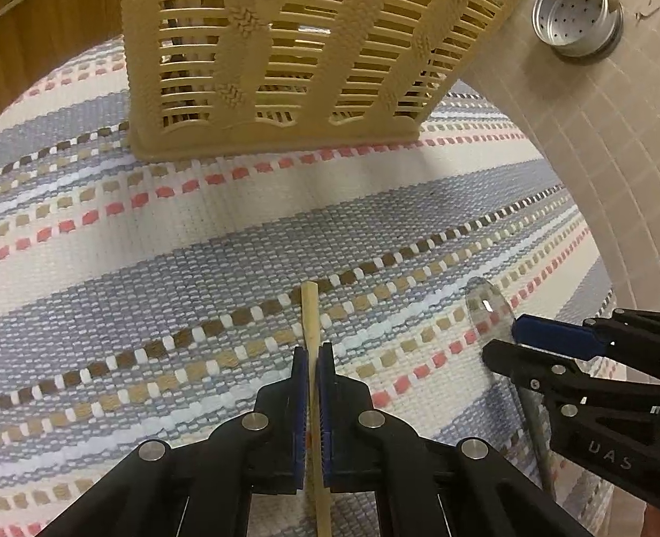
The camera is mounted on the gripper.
beige slotted basket pixel ... (293, 27)
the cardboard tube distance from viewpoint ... no cardboard tube visible
pixel of the striped mat ... (100, 252)
long wooden stick in view ... yes
